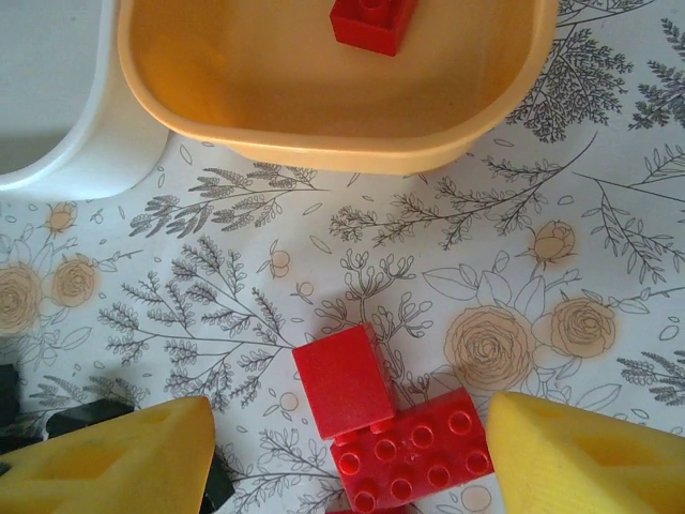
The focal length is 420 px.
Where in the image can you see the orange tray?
[320,97]

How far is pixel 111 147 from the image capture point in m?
0.183

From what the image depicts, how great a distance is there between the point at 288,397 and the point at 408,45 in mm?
184

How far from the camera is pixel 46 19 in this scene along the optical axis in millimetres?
251

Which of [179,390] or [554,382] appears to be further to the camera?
[179,390]

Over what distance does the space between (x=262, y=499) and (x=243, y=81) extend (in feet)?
0.691

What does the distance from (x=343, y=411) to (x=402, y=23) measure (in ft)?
0.581

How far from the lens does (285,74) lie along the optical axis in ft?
0.714

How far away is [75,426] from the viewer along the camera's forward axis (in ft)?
0.610

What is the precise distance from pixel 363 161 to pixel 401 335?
85 millimetres

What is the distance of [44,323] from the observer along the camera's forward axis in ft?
0.757

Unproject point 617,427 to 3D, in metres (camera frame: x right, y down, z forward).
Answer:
(0.047, 0.030, 0.072)

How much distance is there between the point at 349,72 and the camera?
212 mm

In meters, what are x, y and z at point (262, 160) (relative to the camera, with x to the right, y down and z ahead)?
(-0.040, -0.046, 0.201)

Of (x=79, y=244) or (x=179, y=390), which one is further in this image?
(x=79, y=244)

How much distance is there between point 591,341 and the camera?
18.1 centimetres

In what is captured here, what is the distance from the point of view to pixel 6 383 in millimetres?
220

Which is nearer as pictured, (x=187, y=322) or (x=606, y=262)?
(x=606, y=262)
